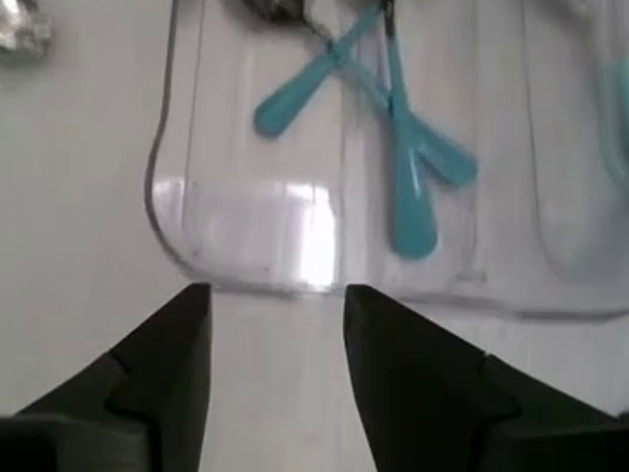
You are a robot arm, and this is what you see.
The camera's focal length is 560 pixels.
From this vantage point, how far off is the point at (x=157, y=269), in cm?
Approximately 26.5cm.
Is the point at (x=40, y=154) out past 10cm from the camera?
Yep.
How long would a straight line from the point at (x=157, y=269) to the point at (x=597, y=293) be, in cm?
Approximately 22.7cm.
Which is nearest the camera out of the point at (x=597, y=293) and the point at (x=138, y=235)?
The point at (x=138, y=235).
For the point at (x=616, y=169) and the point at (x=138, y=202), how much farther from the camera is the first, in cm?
Approximately 6.2cm.
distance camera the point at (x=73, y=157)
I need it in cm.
Approximately 26.2cm.
